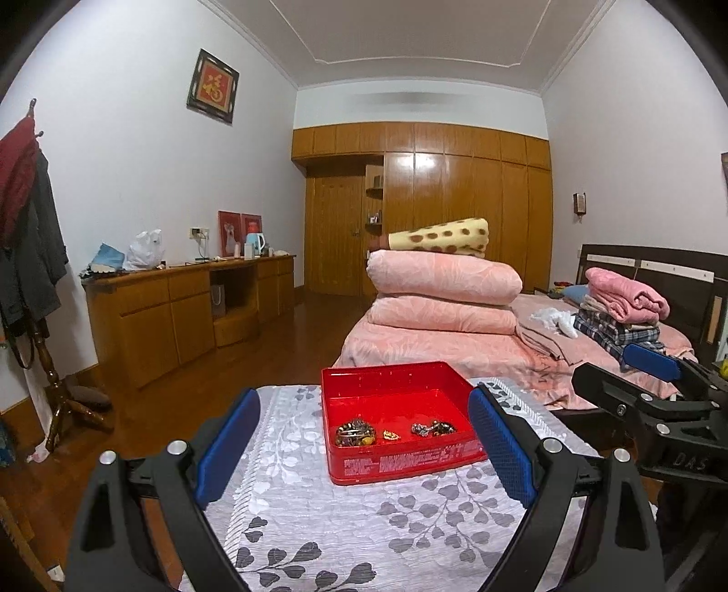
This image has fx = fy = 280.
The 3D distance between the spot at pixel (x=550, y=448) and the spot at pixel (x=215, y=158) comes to 283.9cm.
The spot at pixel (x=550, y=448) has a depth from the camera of 6.6cm.
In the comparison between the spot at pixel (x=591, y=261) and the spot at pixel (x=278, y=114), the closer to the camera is the spot at pixel (x=591, y=261).
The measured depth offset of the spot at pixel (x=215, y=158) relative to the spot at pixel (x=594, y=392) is 194.3cm.
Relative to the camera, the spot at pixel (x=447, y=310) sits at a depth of 108.9cm.
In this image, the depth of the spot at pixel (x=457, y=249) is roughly 111.2cm.
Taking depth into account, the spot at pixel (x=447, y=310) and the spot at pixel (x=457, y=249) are 26.2cm apart.
